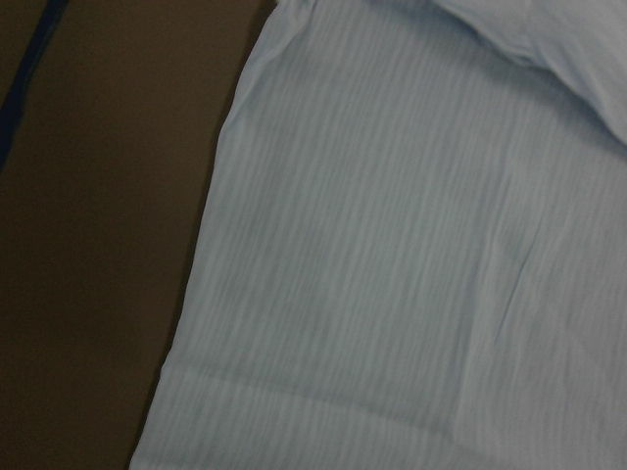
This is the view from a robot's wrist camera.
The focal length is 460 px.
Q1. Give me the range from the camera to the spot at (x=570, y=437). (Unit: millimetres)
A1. Approximately 211 millimetres.

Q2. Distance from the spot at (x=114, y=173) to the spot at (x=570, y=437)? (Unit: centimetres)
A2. 23.7 centimetres

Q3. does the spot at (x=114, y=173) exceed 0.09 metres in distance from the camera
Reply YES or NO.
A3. YES

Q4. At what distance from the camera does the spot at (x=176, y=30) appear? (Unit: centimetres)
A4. About 19.7 centimetres.

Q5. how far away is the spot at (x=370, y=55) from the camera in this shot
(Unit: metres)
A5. 0.206 metres or so.

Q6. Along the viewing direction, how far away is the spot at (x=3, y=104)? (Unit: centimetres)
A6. It's roughly 18.7 centimetres from the lens.

